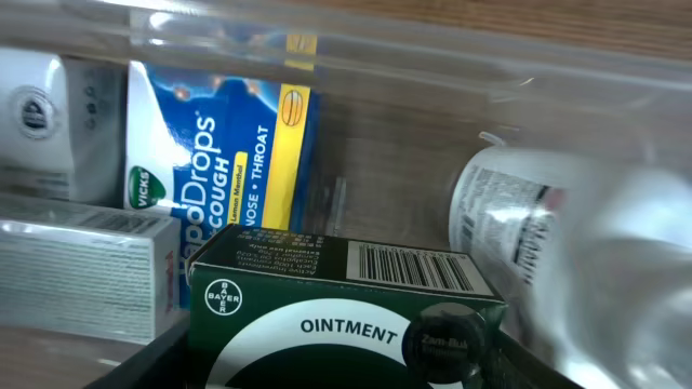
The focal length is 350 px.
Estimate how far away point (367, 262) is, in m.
0.081
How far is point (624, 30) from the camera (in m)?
0.159
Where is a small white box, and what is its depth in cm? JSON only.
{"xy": [90, 255], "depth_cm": 13.2}
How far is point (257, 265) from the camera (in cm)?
7.3
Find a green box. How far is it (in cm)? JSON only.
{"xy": [328, 312], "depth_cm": 7.1}
